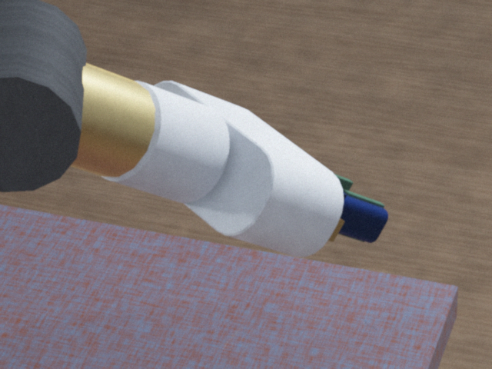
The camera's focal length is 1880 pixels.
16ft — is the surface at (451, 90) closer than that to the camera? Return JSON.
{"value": true}
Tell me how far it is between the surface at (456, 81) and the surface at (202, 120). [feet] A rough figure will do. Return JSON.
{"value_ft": 5}
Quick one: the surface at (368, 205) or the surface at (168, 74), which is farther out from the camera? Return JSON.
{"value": "surface at (168, 74)"}
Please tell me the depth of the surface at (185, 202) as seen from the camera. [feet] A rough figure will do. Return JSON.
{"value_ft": 3}
